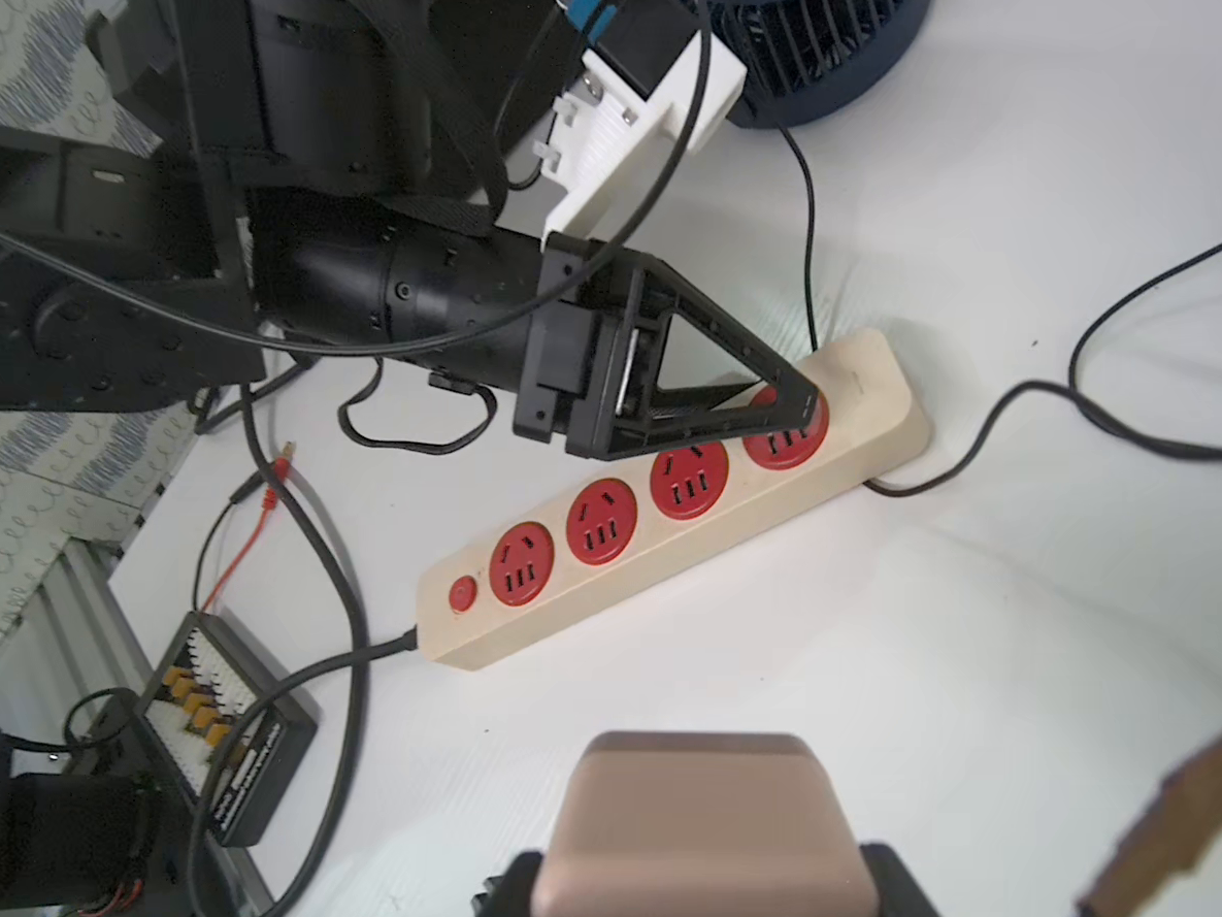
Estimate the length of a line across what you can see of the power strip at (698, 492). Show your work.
Physical span: about 25.2 cm
Opposite edges: (419, 640), (906, 383)
Span in pixels = sqrt((906 - 419)^2 + (640 - 383)^2) = 551 px
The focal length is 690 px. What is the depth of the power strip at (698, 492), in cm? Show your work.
Depth = focal length * physical span / span in pixels = 690 * 25.2 / 551 = 31.6 cm
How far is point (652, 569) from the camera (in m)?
0.309
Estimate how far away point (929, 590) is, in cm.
26.7
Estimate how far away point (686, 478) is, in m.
0.298
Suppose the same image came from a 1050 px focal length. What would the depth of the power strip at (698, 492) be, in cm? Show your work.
Depth = focal length * physical span / span in pixels = 1050 * 25.2 / 551 = 48.0 cm
